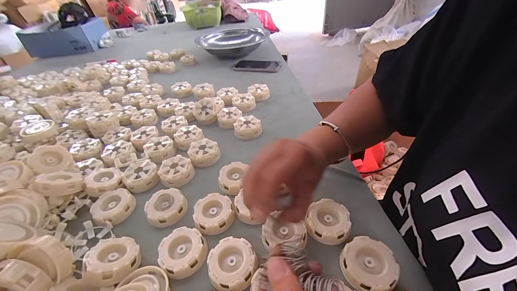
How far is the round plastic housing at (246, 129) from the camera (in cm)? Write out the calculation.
Edges: (234, 127), (261, 127)
Physical size ≈ 6.5 cm
Size in the image = 261 - 234 = 27 px
Focal length ≈ 220 px
Distance from the camera = focal length · physical size / size in the image = 220 · 6.5 / 27 = 53.0 cm
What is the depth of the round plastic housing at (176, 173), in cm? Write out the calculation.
Edges: (160, 179), (193, 166)
Physical size ≈ 6.8 cm
Size in the image = √((193 - 160)² + (179 - 166)²) = 35 px
Distance from the camera = focal length · physical size / size in the image = 220 · 6.8 / 35 = 42.7 cm
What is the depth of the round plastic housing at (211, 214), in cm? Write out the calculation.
Edges: (192, 215), (235, 215)
Physical size ≈ 6.7 cm
Size in the image = 235 - 192 = 43 px
Distance from the camera = focal length · physical size / size in the image = 220 · 6.7 / 43 = 34.3 cm
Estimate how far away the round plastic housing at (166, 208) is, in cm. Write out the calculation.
Edges: (144, 208), (187, 208)
Physical size ≈ 7.1 cm
Size in the image = 187 - 144 = 43 px
Distance from the camera = focal length · physical size / size in the image = 220 · 7.1 / 43 = 36.3 cm
